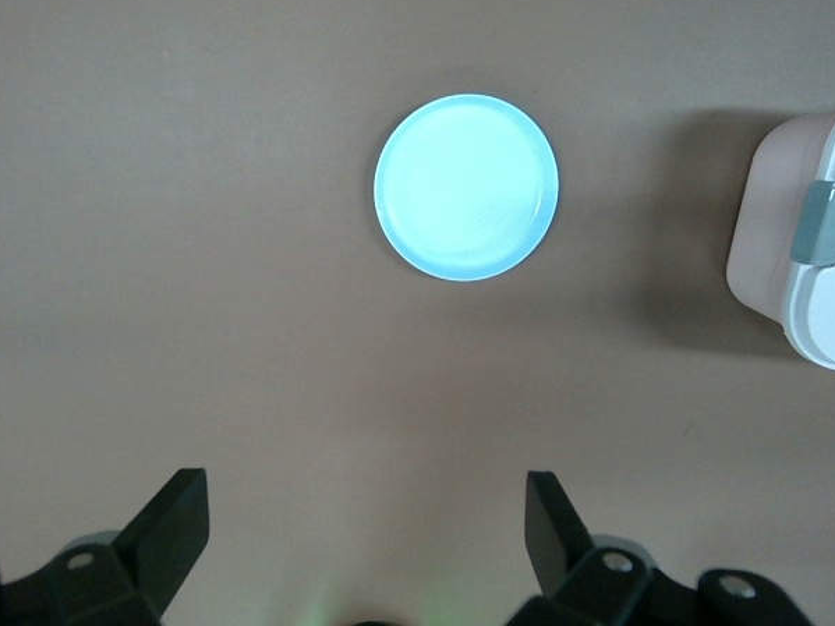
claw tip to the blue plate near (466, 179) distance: 442 millimetres
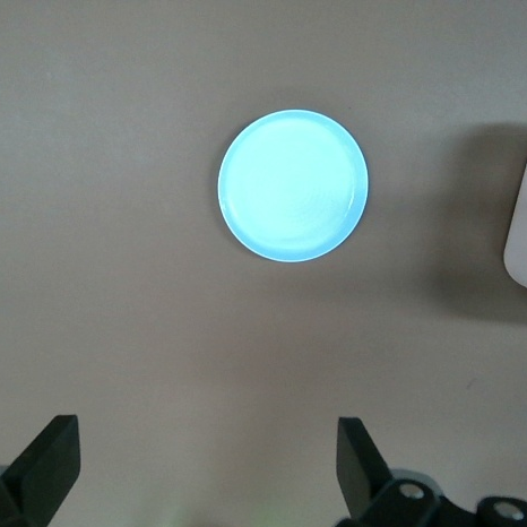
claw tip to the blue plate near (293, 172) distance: 443 millimetres
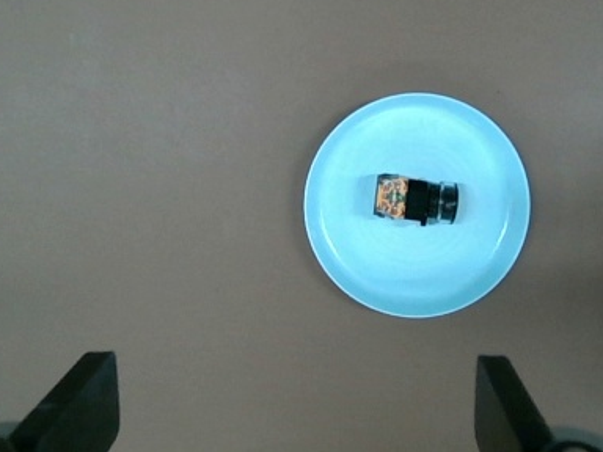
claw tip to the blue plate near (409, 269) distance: 364 millimetres
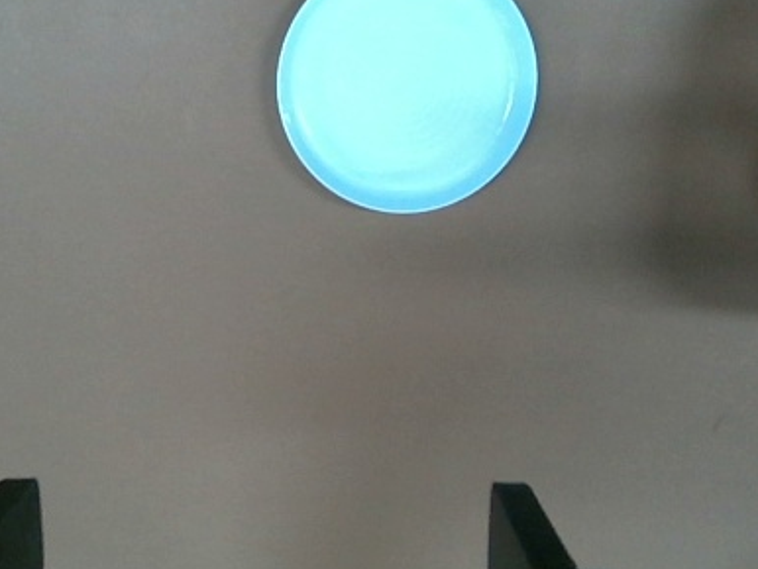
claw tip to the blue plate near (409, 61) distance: 442 millimetres
